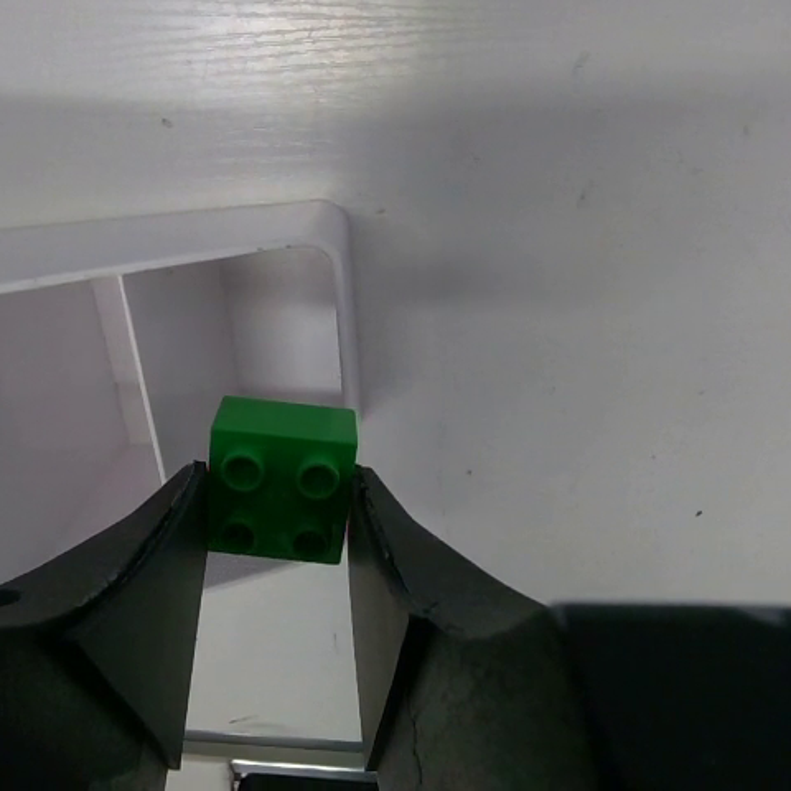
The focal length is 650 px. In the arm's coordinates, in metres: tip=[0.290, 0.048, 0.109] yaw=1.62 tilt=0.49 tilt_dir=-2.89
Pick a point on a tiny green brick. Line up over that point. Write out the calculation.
Tiny green brick: pixel (282, 457)
Spot straight below the gripper: (278, 476)
Gap right in the picture ≈ 0.004 m
Gap up in the picture ≈ 0.011 m
Picture right, in the arm's axes = (cos(yaw), sin(yaw)) = (cos(1.62), sin(1.62)) = (-0.049, 0.999)
Picture up, in the arm's axes = (-sin(yaw), cos(yaw)) = (-0.999, -0.049)
Move = gap right * picture right + gap up * picture up = 0.004 * (-0.049, 0.999) + 0.011 * (-0.999, -0.049) = (-0.011, 0.003) m
New position = tip + move = (0.290, 0.048) + (-0.011, 0.003) = (0.279, 0.051) m
Length of the move = sqrt((-0.011)^2 + 0.003^2) = 0.011 m
Lined up to begin with (within 0.02 m)? 0.011 < 0.02, so yes
